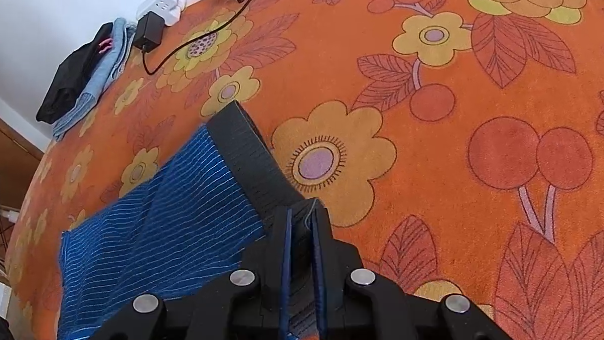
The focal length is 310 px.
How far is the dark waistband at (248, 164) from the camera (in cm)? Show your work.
True span ≈ 2.8 cm
Endpoints: (232, 175), (269, 150)
Span in pixels = √((269 - 232)² + (175 - 150)²) = 45 px
Distance from the camera = focal length · true span / span in pixels = 310 · 2.8 / 45 = 19.3 cm
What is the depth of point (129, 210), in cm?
22.8
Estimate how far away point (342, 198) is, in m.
0.185
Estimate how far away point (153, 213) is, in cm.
20.5
